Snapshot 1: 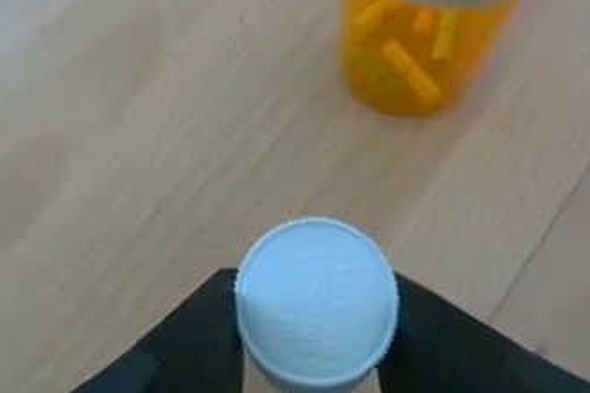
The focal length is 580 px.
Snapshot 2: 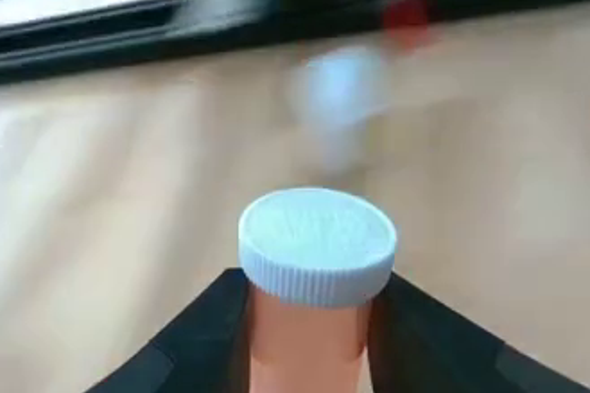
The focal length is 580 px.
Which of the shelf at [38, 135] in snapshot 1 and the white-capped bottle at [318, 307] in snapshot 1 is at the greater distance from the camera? the shelf
